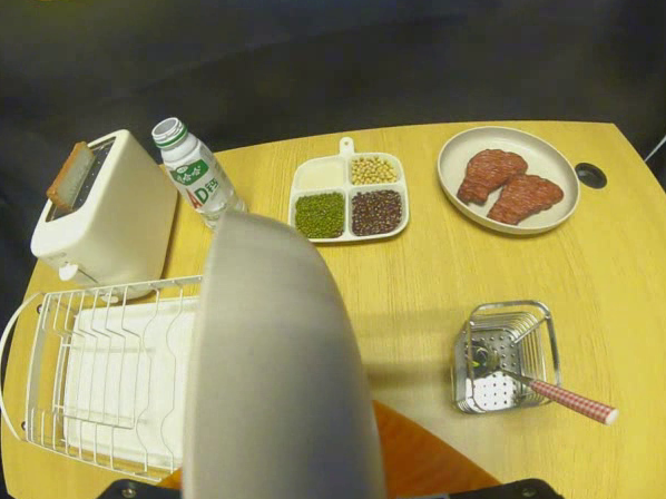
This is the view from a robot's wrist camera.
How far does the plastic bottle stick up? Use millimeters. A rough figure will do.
~194 millimeters.
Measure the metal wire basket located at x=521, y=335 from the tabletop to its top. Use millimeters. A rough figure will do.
~73 millimeters.
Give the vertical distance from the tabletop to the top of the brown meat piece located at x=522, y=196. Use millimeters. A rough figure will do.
~22 millimeters.
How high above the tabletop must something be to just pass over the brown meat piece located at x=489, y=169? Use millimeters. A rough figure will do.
~24 millimeters.
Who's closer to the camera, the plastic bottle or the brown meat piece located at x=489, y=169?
The plastic bottle.
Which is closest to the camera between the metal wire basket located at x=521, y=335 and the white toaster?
The metal wire basket.
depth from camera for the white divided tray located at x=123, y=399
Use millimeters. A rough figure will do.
~375 millimeters.
